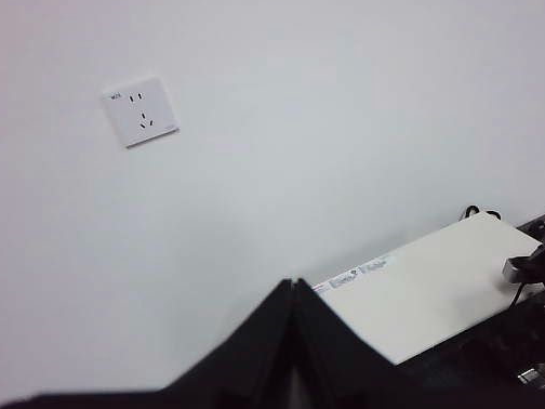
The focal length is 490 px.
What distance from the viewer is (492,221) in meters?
0.786

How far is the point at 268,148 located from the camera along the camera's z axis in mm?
829

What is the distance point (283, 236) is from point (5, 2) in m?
0.551

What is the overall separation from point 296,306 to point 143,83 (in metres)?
0.670

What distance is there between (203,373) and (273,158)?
0.761 m

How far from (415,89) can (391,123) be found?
2.91 inches

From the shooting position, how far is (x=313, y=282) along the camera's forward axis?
38.39 inches

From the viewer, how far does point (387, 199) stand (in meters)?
0.956

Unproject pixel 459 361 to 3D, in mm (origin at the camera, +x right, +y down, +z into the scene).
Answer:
(287, 242, 751)

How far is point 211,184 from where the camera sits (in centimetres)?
82.1

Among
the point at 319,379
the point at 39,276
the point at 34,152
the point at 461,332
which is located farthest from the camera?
the point at 39,276

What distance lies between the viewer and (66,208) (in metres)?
0.760

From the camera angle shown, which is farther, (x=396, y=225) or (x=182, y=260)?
(x=396, y=225)

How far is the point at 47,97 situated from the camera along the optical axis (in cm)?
69.1

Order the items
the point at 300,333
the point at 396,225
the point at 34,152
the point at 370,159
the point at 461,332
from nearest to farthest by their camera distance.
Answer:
1. the point at 300,333
2. the point at 461,332
3. the point at 34,152
4. the point at 370,159
5. the point at 396,225

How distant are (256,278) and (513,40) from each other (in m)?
0.658

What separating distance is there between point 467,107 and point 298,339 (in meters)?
0.928

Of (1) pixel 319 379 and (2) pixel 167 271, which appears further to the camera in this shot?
(2) pixel 167 271

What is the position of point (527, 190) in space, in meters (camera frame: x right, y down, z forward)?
(0.567, -0.030, 1.076)

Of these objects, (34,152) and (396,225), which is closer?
(34,152)

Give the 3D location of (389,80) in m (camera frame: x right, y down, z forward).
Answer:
(0.206, -0.218, 0.854)

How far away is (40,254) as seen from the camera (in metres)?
0.776

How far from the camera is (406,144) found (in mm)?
919
